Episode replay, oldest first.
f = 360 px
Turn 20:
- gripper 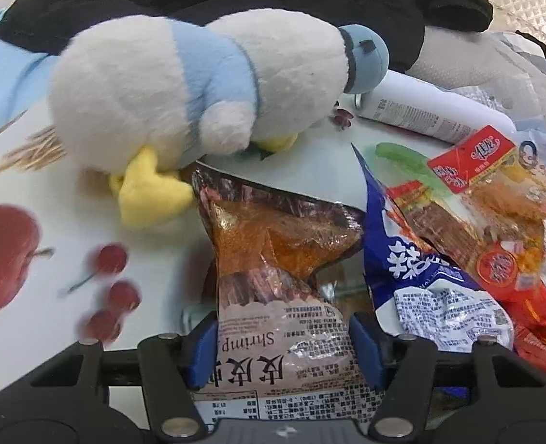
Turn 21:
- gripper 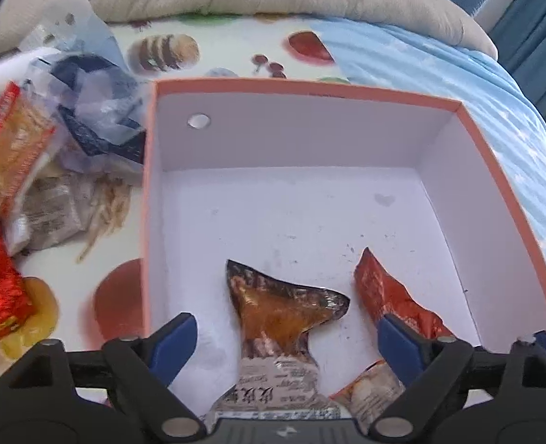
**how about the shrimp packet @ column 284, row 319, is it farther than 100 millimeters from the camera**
Yes

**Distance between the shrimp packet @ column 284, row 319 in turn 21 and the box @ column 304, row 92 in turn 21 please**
Roughly 186 millimeters

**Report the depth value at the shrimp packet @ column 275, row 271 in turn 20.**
Roughly 151 millimeters

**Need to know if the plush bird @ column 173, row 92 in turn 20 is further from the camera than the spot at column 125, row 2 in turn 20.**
No

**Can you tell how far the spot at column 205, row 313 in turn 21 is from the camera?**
Roughly 288 millimeters

